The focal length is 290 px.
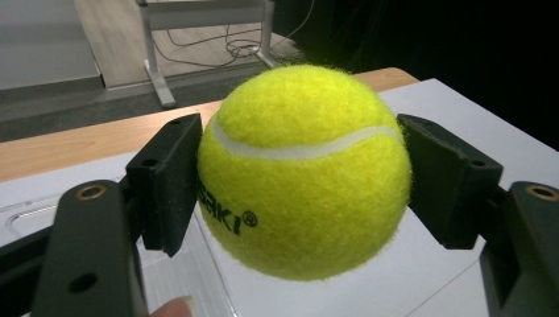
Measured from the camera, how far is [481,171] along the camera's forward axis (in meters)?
0.076

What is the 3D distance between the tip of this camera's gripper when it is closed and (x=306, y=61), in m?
2.196

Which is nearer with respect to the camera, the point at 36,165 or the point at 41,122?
the point at 36,165

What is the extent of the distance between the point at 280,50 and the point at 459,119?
1922 mm

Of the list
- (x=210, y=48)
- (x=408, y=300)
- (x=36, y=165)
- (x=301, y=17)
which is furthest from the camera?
(x=210, y=48)

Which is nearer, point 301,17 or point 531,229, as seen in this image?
point 531,229

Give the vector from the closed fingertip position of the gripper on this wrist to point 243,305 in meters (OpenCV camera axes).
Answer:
(-0.035, 0.127, 0.131)

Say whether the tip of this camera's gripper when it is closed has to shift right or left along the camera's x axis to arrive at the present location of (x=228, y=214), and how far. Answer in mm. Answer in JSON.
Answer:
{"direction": "left", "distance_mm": 20}

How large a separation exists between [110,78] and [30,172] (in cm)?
160.6

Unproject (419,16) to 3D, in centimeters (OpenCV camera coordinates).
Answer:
(61.6, -62.4, 124.7)

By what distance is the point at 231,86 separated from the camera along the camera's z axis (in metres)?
1.807

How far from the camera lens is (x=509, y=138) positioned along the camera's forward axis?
0.494 metres

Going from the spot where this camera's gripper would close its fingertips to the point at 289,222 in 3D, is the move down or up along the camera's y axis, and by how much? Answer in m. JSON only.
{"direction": "down", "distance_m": 0.022}

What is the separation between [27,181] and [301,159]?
36.0 centimetres

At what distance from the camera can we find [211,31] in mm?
2382

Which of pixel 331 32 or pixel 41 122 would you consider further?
pixel 331 32

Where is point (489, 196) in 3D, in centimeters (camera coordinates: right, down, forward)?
(5.8, 1.0, 7.8)

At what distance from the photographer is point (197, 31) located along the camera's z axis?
234.6 centimetres

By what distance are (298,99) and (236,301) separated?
0.702 ft

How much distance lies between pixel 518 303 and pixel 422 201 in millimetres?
38

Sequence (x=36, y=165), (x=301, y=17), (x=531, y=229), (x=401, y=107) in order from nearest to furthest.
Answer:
(x=531, y=229)
(x=36, y=165)
(x=401, y=107)
(x=301, y=17)

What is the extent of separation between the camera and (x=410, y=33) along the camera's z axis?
1.314 metres

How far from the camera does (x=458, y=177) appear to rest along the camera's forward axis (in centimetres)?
7.9

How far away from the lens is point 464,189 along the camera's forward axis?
0.078m

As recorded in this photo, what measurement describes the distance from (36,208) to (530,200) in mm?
371

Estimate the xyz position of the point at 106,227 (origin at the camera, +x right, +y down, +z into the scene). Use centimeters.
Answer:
(-3.8, 1.5, 6.2)

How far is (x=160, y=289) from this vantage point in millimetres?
237
